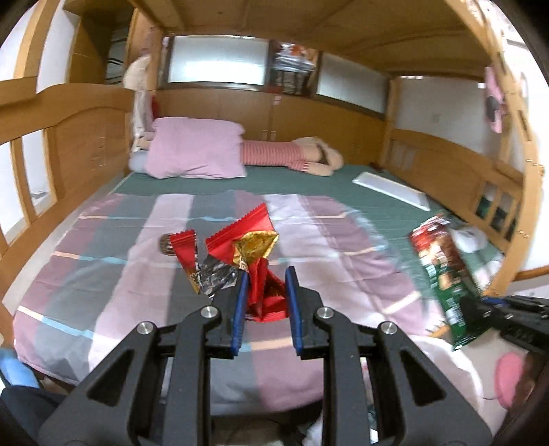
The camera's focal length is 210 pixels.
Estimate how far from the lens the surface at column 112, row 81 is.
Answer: 62.3 inches
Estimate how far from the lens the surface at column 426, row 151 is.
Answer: 45.6 inches
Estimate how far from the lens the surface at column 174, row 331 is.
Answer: 2.7 inches
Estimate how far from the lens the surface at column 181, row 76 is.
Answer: 46.8 inches
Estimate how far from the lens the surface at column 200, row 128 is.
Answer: 40.3 inches
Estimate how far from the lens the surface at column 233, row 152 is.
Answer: 40.9 inches
